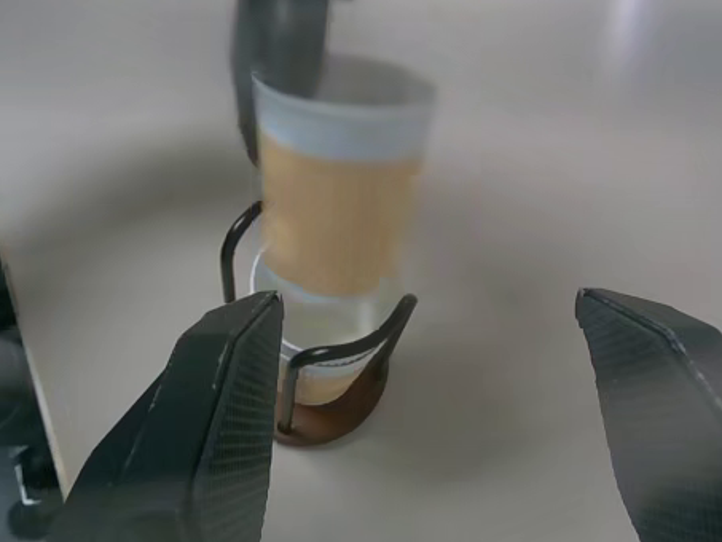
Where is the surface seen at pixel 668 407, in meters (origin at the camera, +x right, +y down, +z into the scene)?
(0.037, 0.016, 0.074)

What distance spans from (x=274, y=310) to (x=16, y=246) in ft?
1.181

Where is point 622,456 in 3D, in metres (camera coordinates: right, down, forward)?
(0.036, 0.026, 0.086)

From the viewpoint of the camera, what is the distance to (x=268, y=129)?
8.63 inches

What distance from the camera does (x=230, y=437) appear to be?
71mm

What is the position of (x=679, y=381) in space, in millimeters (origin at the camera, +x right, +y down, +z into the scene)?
(37, 13, 72)

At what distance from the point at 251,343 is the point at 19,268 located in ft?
1.192

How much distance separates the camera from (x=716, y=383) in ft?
0.226

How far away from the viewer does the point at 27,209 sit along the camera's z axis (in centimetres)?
40.7

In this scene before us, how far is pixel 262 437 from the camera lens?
86 mm

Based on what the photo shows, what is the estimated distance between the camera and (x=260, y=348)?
0.290 ft

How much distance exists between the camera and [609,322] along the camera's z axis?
0.299ft

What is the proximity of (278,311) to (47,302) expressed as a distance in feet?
1.092

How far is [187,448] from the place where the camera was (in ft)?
0.208

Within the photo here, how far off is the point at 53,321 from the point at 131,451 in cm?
35.3

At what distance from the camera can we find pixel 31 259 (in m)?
0.392
